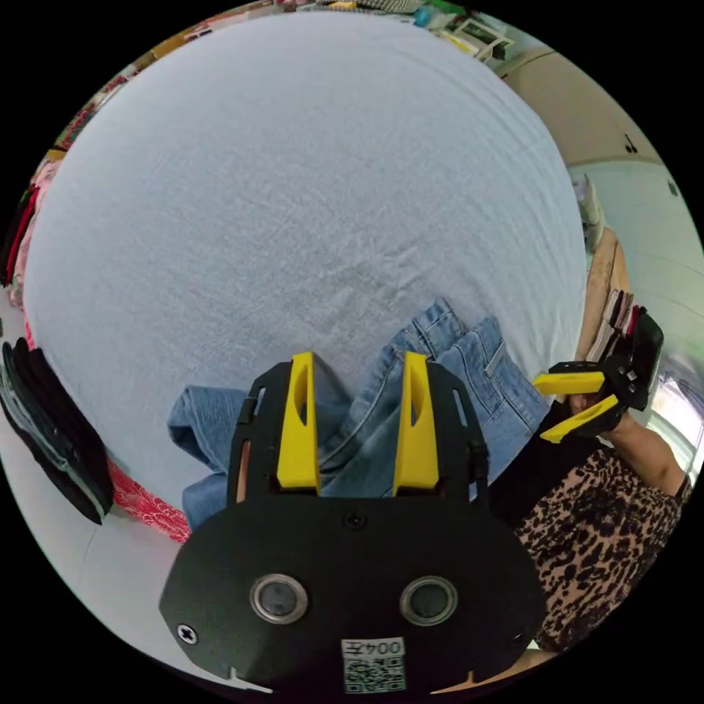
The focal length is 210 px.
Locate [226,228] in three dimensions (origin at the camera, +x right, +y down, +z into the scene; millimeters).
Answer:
(-144, -143, 174)

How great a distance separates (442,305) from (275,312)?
20.1cm

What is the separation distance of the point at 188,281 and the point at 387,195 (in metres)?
0.251

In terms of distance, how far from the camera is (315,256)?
204 millimetres

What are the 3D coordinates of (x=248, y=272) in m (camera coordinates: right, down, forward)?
(-0.117, -0.093, 0.194)

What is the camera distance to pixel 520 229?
23.4 centimetres

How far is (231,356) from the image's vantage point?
214mm

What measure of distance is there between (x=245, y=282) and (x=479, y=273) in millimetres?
301

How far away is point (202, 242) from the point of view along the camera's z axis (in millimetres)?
173

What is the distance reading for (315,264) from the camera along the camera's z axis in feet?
0.678

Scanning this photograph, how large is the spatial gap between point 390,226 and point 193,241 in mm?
230

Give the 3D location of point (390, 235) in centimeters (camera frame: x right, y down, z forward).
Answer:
(3.9, -14.0, 21.1)

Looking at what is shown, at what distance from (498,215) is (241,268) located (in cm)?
36.0

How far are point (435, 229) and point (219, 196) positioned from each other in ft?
0.863

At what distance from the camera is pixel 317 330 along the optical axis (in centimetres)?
22.7

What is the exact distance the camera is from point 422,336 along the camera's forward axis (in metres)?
0.245

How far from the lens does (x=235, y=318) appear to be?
0.204 m

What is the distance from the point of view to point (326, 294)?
0.218 meters
